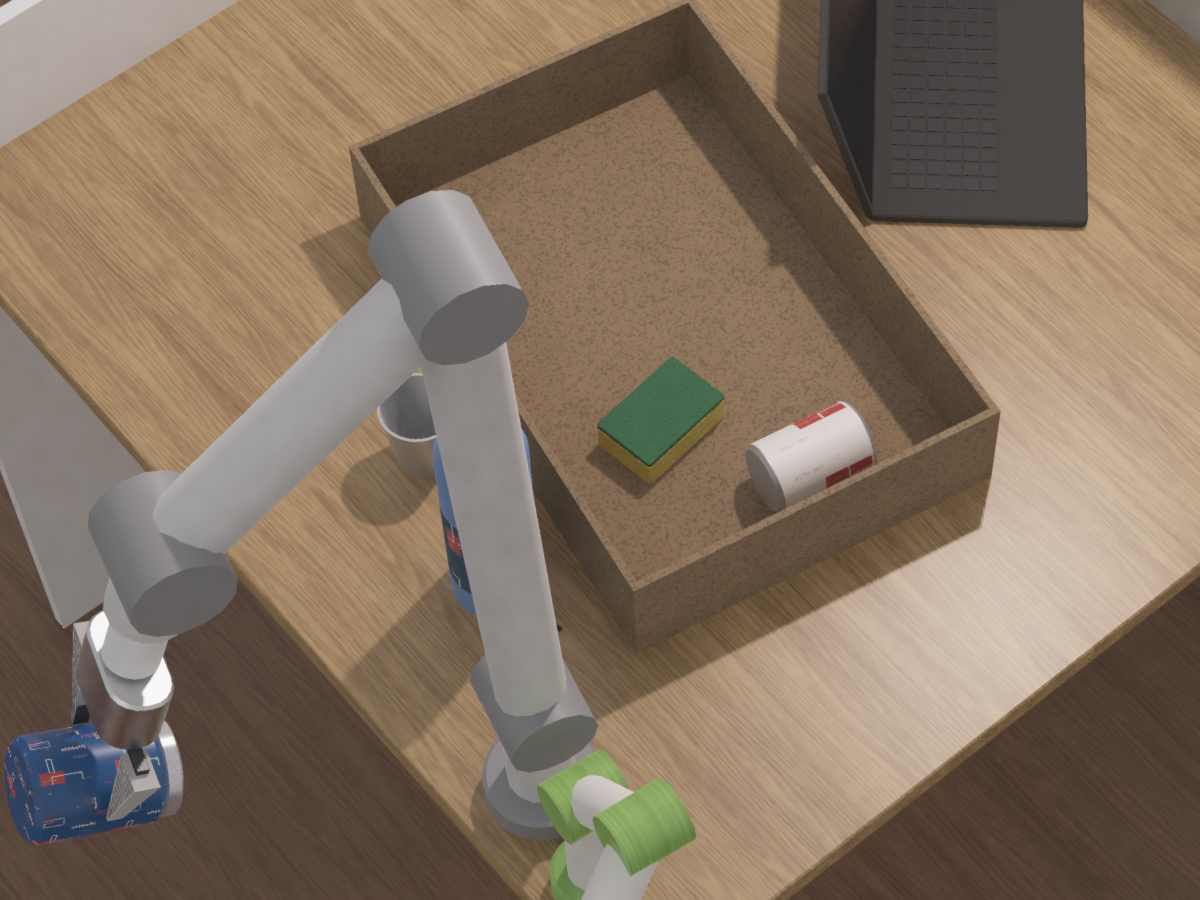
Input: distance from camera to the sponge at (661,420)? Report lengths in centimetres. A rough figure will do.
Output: 303 cm
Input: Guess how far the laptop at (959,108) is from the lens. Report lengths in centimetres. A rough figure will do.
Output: 327 cm
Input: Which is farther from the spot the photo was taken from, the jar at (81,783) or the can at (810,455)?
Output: the can
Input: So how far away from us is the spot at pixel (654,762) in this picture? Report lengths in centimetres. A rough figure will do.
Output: 288 cm
